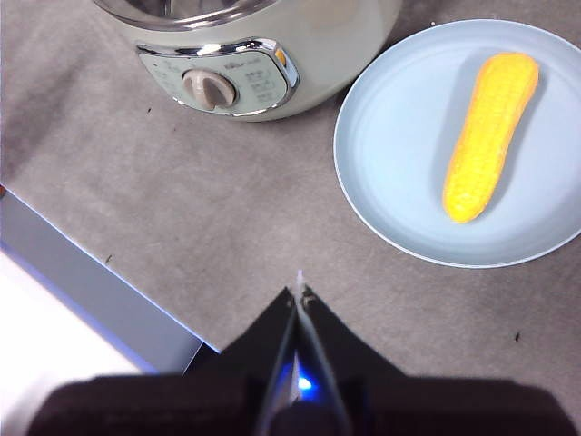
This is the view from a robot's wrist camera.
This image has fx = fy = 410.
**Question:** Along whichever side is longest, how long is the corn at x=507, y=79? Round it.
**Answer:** 0.13 m

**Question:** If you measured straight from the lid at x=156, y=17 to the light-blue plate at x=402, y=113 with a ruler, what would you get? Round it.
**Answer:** 0.20 m

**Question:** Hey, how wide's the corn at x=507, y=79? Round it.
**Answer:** 0.03 m

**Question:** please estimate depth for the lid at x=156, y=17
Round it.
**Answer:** 0.27 m

